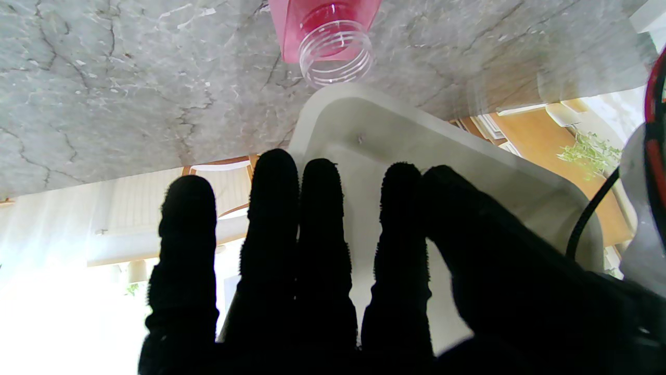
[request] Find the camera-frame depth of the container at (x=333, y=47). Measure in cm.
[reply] 17.0 centimeters or so.
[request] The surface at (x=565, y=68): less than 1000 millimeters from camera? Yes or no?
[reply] yes
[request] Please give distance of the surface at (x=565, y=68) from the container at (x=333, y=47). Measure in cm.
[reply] Just about 61.9 centimeters.
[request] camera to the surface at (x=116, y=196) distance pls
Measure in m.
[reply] It's 0.562 meters away.
